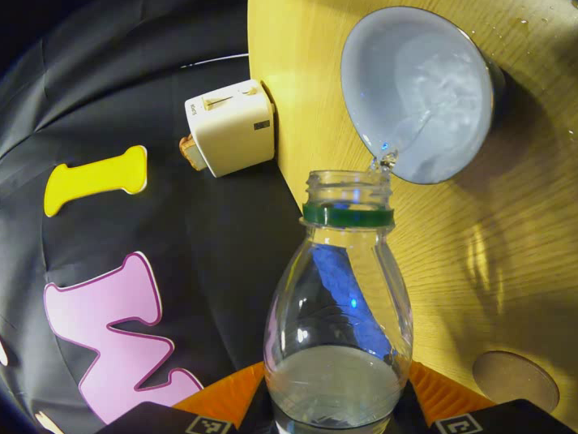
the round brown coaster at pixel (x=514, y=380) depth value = 11.5 cm
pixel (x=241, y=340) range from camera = 39.8 cm
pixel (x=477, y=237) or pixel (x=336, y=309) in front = pixel (x=336, y=309)
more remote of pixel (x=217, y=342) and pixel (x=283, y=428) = pixel (x=217, y=342)
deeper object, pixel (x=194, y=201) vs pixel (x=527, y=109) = pixel (x=194, y=201)
